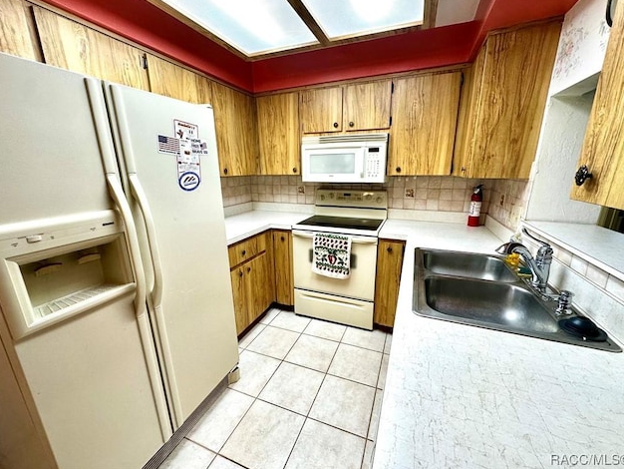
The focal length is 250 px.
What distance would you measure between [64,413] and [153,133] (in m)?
1.00

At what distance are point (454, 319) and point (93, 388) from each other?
4.13ft

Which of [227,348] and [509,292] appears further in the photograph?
[227,348]

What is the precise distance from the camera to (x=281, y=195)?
280 cm

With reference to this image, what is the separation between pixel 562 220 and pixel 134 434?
7.46 feet

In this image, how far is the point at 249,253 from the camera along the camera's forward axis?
6.62 feet

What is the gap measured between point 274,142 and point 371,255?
1395 millimetres

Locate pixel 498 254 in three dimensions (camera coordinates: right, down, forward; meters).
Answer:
(1.05, 0.11, 1.40)

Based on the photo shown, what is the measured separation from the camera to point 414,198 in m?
2.31

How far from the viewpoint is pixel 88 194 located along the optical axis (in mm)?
822

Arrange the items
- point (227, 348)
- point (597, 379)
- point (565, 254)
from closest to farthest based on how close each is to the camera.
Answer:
point (597, 379)
point (565, 254)
point (227, 348)

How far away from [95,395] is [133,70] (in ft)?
5.23

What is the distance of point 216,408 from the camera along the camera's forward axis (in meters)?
1.48

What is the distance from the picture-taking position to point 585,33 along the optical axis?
3.53 feet

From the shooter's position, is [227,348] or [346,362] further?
[346,362]

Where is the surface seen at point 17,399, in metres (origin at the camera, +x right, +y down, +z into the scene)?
(-0.86, 0.48, 0.74)

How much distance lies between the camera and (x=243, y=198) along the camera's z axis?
281cm

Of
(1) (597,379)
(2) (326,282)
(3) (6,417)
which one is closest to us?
(1) (597,379)

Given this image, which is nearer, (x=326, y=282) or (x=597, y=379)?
(x=597, y=379)

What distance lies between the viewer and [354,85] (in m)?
2.02

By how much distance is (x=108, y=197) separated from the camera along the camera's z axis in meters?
0.88

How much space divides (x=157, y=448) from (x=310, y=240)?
59.6 inches

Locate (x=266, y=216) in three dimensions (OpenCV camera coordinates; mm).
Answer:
(-468, -191, 2601)
